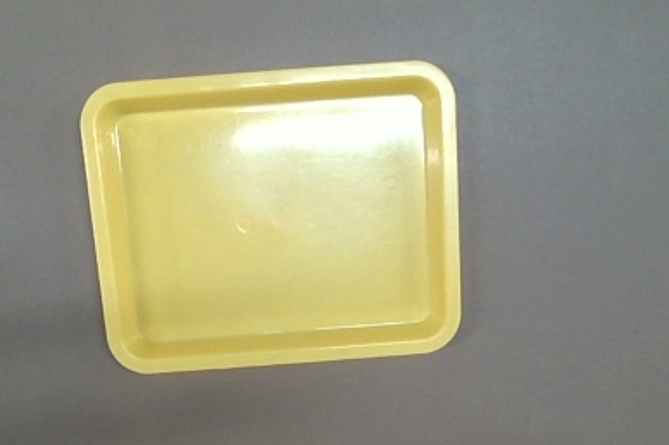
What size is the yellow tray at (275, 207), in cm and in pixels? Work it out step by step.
Real size ≈ 32.9 cm
Edges: (95, 230), (455, 204)
Size in pixels = √((455 − 95)² + (230 − 204)²) = 361 px
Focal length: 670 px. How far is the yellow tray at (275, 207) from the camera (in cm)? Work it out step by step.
Depth = focal length × real size ÷ size in pixels = 670 × 32.9 ÷ 361 = 61.1 cm
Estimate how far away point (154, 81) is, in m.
0.588
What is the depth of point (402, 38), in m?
0.598
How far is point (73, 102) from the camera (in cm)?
61.0
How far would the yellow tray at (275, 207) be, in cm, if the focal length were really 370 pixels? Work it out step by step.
Depth = focal length × real size ÷ size in pixels = 370 × 32.9 ÷ 361 = 33.7 cm
